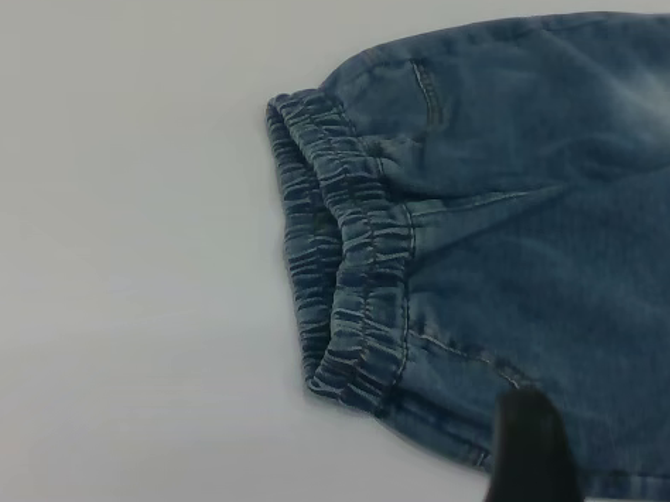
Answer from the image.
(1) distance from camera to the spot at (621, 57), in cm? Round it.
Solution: 65 cm.
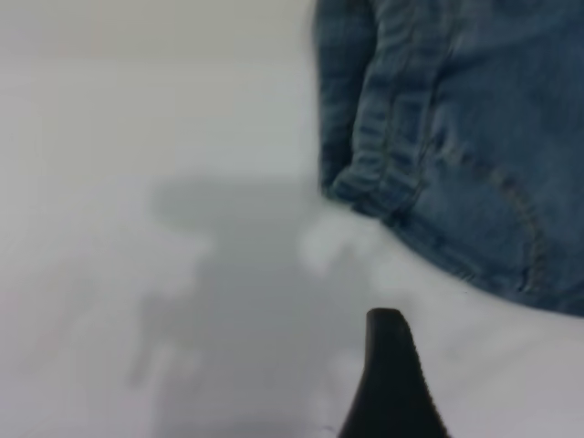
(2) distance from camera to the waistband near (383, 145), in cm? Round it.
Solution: 31 cm.
